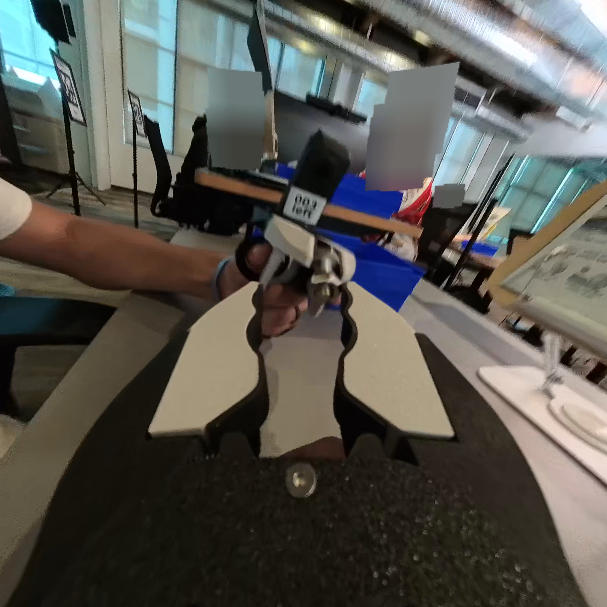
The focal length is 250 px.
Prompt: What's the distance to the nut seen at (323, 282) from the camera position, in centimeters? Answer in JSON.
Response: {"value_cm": 13.2}

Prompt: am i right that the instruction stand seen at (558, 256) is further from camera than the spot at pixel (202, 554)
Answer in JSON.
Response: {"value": true}

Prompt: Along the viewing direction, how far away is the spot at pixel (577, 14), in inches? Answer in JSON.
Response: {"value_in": 88.7}

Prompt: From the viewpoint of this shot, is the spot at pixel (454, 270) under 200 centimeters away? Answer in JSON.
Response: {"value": true}

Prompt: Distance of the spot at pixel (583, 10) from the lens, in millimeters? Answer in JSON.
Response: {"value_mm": 2211}

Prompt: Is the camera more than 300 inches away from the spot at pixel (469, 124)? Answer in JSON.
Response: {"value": false}

